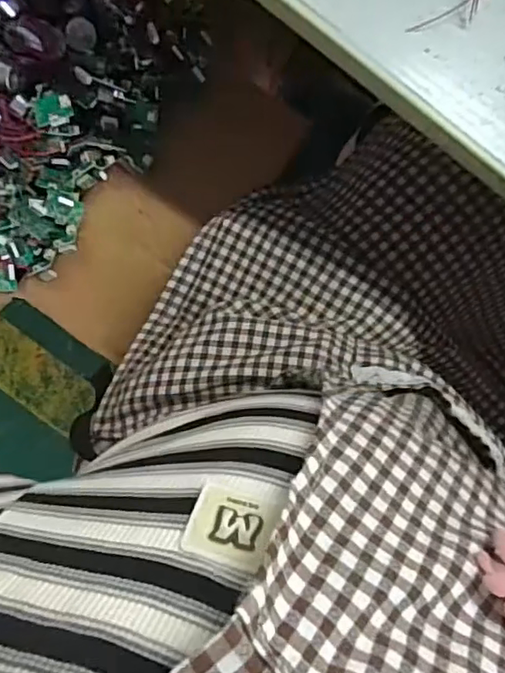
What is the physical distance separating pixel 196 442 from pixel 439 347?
282 millimetres

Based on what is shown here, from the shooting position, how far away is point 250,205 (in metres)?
0.46

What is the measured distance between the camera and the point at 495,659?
18.5cm

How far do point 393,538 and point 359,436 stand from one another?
43 mm

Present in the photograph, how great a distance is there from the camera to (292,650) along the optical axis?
15.3 cm

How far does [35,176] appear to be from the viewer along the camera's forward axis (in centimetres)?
50.1

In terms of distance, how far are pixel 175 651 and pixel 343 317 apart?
311 millimetres

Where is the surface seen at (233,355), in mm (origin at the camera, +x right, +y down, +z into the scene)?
(-13, 14, 398)

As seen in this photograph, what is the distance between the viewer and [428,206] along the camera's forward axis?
0.42 metres

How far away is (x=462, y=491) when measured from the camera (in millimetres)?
235

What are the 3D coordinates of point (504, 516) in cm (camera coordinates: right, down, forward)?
(10.5, 7.6, 24.6)

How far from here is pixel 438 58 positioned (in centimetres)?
29.5

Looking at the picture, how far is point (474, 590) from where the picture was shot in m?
0.20

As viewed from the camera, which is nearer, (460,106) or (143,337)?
(460,106)

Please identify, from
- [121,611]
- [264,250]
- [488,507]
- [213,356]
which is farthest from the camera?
[264,250]

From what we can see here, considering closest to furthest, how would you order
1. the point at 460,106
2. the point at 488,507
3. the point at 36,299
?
1. the point at 488,507
2. the point at 460,106
3. the point at 36,299

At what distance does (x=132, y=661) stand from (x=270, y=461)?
84 millimetres

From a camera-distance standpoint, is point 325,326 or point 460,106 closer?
point 460,106

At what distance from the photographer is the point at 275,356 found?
388 mm

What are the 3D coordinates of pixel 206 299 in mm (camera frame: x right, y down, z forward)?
(-36, -27, 462)

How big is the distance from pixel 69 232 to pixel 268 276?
0.17 meters

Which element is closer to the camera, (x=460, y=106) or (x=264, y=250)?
(x=460, y=106)

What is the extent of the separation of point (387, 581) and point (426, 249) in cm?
29.3
